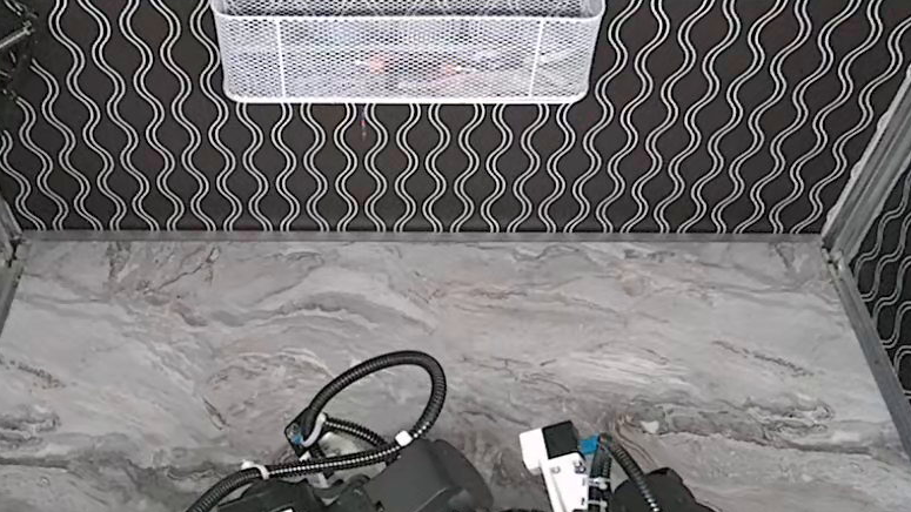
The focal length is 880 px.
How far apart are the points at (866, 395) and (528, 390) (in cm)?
41.2
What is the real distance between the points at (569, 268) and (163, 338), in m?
0.55
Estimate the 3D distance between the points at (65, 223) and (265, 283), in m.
0.32
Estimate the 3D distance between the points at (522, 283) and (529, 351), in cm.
11.6
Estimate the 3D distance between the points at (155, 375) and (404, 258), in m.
0.37
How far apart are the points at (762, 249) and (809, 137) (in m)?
0.16
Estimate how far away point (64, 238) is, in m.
1.25
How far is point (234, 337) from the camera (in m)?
1.11
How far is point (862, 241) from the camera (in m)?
1.23
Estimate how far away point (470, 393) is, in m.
1.06
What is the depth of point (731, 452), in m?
1.01
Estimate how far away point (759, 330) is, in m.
1.13
